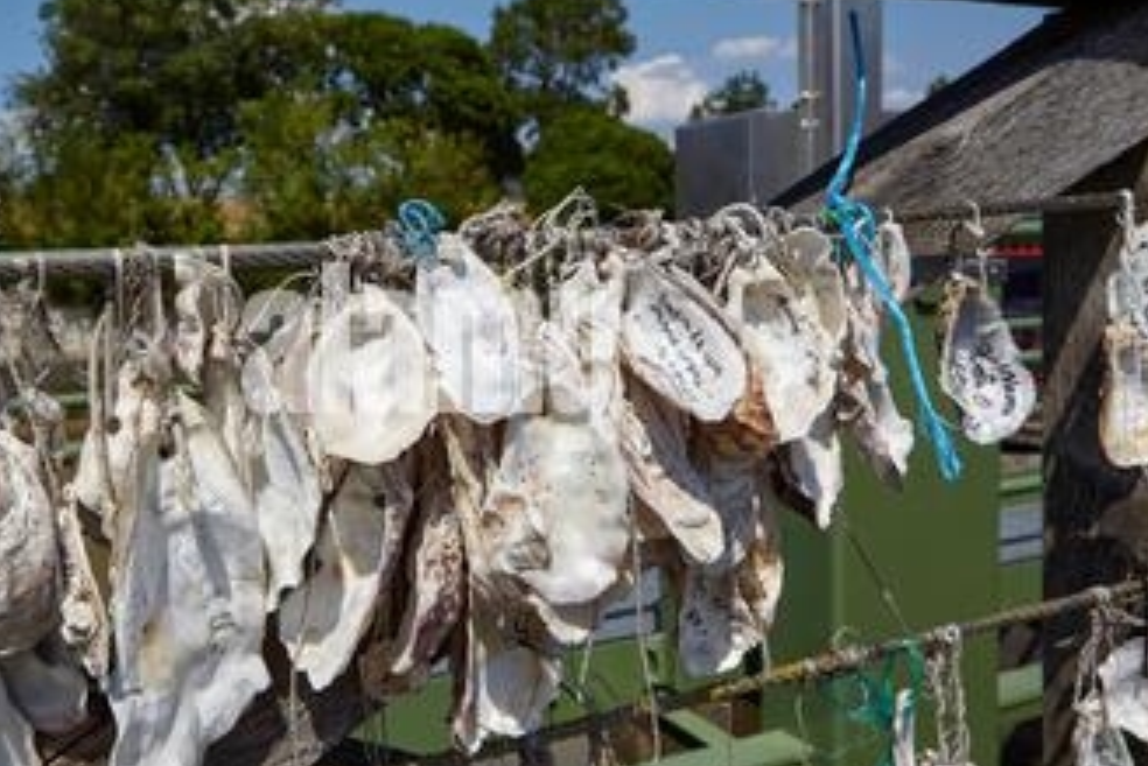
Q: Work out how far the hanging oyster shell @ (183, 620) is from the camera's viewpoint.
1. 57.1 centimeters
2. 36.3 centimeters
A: 1.
